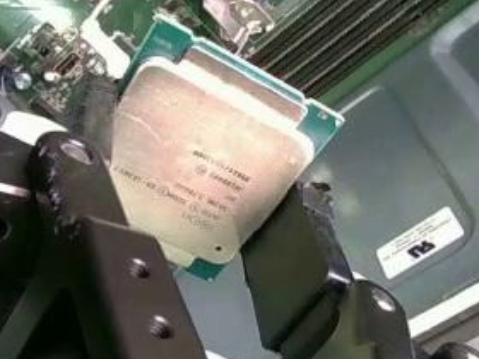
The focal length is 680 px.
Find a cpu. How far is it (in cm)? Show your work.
Pixel: (206, 175)
Edges: (115, 106), (279, 201)
Size in pixels = √((279 - 115)² + (201 - 106)²) = 190 px
Real size ≈ 4.2 cm
Depth = focal length × real size / size in pixels = 680 × 4.2 / 190 = 15.0 cm
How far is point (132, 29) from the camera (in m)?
0.31
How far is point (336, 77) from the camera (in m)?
0.32
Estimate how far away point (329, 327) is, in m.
0.12
